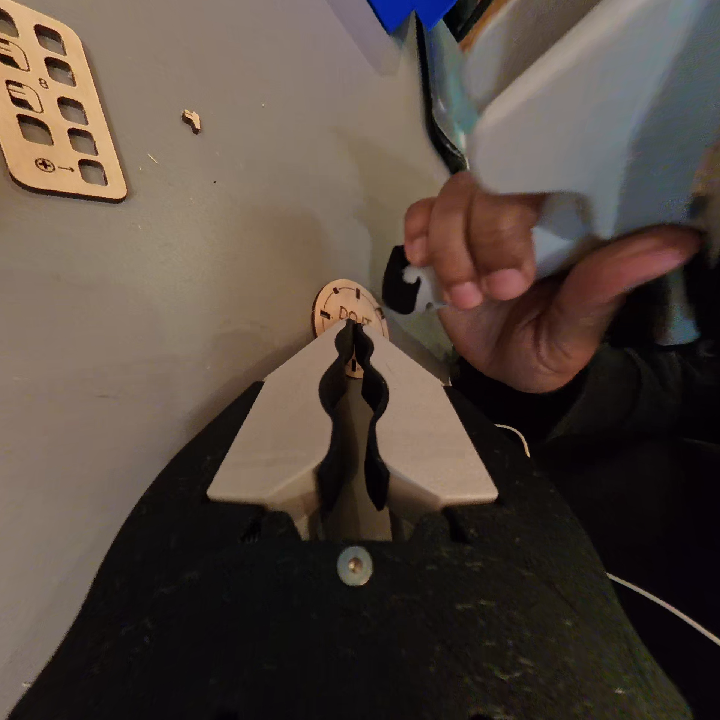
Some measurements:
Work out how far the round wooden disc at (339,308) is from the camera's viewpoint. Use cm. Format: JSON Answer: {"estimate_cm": 15.4}
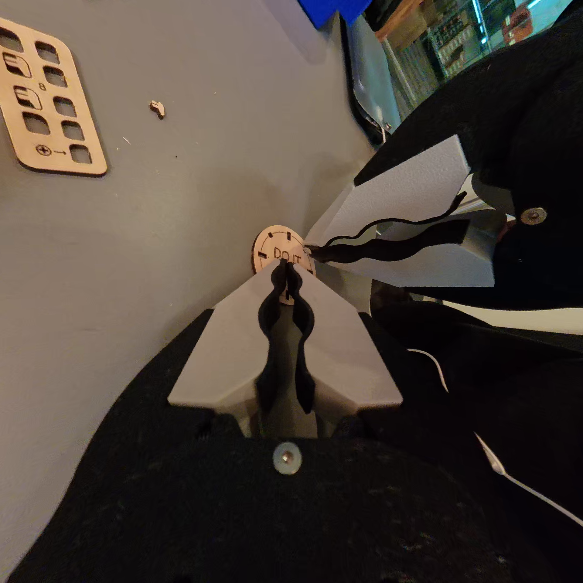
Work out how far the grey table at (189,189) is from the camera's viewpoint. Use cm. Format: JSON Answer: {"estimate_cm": 12.5}
